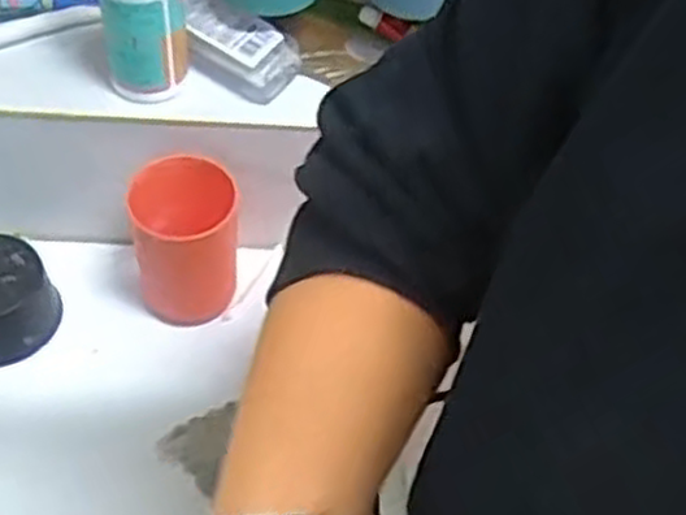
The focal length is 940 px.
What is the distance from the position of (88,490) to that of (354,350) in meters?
0.369

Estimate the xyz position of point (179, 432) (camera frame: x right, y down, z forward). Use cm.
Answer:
(-10.5, 11.3, 60.6)

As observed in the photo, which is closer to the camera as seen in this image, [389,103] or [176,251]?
[389,103]

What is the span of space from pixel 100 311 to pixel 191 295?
0.071 metres

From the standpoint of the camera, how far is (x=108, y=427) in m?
0.616

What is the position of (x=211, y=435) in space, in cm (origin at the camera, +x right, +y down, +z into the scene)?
(-8.5, 11.5, 60.8)

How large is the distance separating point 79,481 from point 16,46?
11.34 inches

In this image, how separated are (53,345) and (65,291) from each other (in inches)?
1.52

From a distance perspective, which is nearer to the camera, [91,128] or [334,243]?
[334,243]

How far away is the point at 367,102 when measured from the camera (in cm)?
34.7

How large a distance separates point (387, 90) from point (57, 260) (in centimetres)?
38.0

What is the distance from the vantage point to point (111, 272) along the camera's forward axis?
647mm

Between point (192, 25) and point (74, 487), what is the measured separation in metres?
0.313

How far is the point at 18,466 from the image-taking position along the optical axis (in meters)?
0.618

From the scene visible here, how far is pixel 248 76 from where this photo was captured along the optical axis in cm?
58.9

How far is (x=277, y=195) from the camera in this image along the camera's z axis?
0.637 meters

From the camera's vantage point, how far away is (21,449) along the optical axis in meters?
0.614

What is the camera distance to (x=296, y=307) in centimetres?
34.7

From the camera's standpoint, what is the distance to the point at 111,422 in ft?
2.018

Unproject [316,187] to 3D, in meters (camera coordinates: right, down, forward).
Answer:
(-0.010, -0.026, 0.354)

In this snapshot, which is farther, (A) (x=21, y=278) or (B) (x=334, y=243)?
(A) (x=21, y=278)
